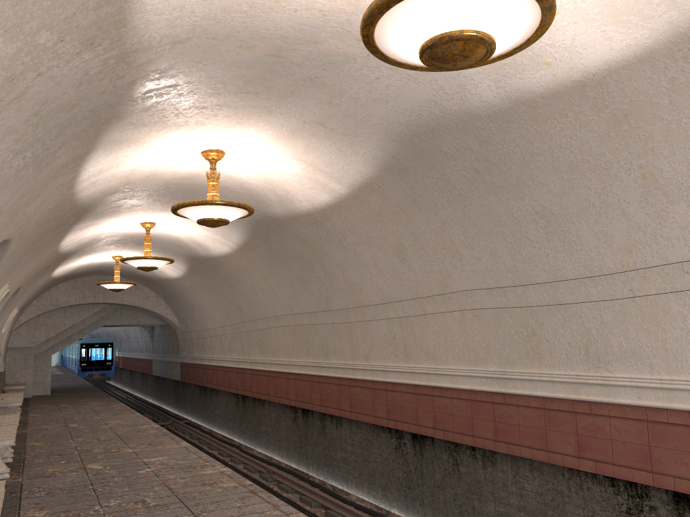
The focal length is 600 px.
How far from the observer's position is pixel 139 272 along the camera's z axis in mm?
18668

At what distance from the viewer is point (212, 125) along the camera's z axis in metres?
6.51

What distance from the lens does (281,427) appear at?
43.1 feet

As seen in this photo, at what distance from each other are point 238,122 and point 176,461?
16.1 ft

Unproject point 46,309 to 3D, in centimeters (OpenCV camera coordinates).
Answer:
(-963, 164, 1926)

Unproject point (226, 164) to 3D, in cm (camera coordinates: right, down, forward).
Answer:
(-158, -126, 799)

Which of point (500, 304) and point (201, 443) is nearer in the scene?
point (500, 304)

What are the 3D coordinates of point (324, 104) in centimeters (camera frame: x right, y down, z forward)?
(-20, -154, 596)

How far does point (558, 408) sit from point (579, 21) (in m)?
3.81

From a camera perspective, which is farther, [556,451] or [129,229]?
[129,229]

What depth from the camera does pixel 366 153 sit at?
6.74m

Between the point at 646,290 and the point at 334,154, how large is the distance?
3.63 meters

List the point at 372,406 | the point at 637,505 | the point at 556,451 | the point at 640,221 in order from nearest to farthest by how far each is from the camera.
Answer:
the point at 640,221 → the point at 637,505 → the point at 556,451 → the point at 372,406

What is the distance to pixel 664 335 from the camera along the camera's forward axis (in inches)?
200

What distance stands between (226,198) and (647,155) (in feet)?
21.4

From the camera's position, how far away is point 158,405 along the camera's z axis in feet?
83.5

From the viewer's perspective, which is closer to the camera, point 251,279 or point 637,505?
point 637,505

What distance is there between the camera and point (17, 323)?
1883cm

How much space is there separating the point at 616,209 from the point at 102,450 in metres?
8.32

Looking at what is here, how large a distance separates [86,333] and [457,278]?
60.5 feet

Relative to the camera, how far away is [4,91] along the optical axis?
10.1ft

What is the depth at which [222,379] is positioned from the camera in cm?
1698

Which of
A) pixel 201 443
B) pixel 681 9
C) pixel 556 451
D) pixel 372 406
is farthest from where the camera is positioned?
pixel 201 443
